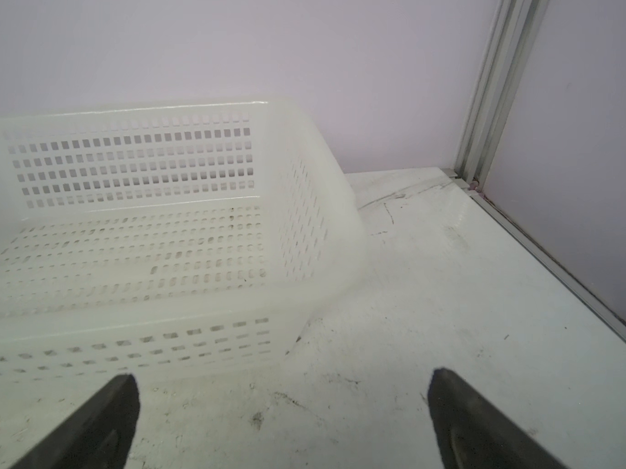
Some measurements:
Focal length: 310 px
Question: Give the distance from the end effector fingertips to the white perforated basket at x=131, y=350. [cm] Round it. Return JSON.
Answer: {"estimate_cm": 9}

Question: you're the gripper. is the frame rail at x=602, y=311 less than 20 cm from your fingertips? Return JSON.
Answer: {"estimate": false}

